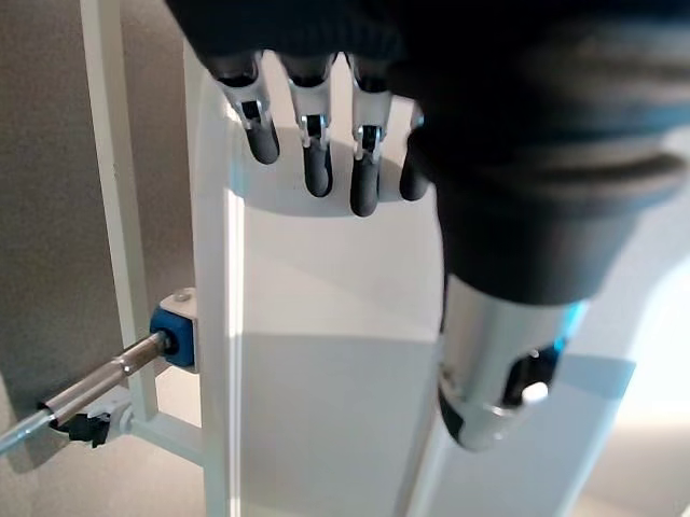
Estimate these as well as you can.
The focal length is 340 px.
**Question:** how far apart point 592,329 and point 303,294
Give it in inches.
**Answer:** Just about 5.0 in.

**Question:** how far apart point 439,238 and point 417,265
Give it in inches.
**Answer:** Just about 0.6 in.

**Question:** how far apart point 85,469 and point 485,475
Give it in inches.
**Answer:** Just about 26.2 in.

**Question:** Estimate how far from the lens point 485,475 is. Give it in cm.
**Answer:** The camera is 15.0 cm from point 485,475.

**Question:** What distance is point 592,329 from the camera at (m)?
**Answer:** Close to 0.120 m.

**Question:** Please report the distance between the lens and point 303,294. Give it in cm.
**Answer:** About 18.1 cm.

